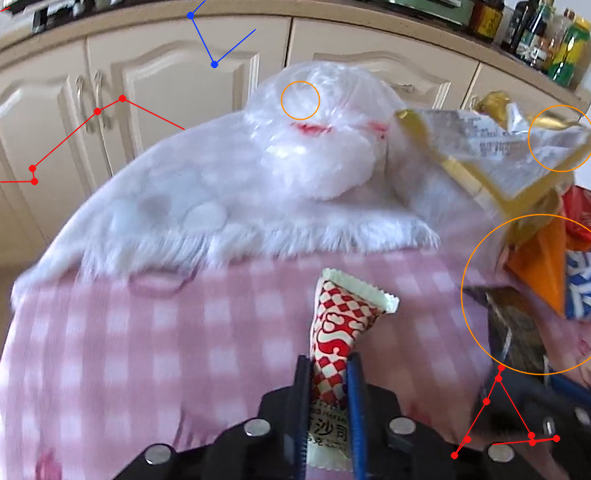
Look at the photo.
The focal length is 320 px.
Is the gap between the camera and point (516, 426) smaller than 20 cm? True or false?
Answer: True.
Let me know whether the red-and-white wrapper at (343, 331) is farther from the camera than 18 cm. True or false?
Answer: False.
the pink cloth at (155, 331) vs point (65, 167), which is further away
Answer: Point (65, 167) is further away.
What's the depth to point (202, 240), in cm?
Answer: Close to 16 cm.
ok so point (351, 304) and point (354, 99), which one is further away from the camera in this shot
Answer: Point (354, 99) is the more distant one.
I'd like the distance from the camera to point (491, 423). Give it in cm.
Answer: The camera is 11 cm from point (491, 423).
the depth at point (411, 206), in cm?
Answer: I'd estimate 19 cm.
